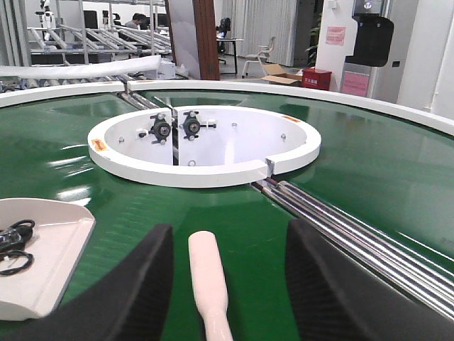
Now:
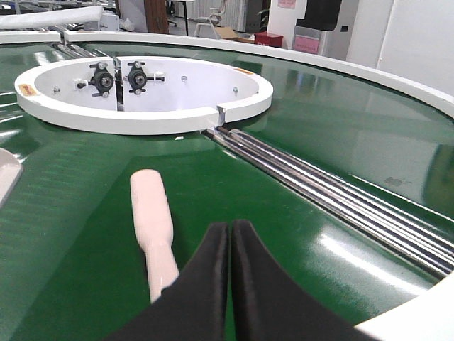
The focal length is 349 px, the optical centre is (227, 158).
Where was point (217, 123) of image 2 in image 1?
[266, 174]
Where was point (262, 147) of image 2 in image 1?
[310, 201]
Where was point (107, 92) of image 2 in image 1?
[164, 140]
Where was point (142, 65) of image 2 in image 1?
[196, 113]
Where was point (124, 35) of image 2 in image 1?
[179, 83]
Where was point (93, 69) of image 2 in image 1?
[153, 119]
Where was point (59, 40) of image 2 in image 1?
[123, 89]
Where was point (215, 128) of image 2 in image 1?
[264, 179]
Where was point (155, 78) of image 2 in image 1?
[208, 125]
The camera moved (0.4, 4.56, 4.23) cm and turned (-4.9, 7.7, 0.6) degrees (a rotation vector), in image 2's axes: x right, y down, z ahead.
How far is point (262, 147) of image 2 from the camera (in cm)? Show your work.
In image 1: (310, 201)
Lens distortion: small
With the camera's turn undone = (310, 201) rotated by (4.9, -7.7, -0.6) degrees = (262, 170)
Shift in y = 170 - 147 = 23 px
Pixels from centre = 170 - 158 = 12 px
Depth = (focal length * move down - pixels from centre * move ahead) / shift = (349 * 4.56 - 12 * 4.23) / 23 = (1591.44 - 50.76) / 23 = 1540.68 / 23 = 67.0 cm
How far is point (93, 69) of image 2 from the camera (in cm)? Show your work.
In image 1: (153, 119)
Lens distortion: small
With the camera's turn undone = (153, 119) rotated by (4.9, -7.7, -0.6) degrees = (100, 87)
Shift in y = 87 - 69 = 18 px
Pixels from centre = 87 - 158 = -71 px
Depth = (focal length * move down - pixels from centre * move ahead) / shift = (349 * 4.56 - (-71) * 4.23) / 18 = (1591.44 - (-300.33)) / 18 = 1891.77 / 18 = 105.1 cm
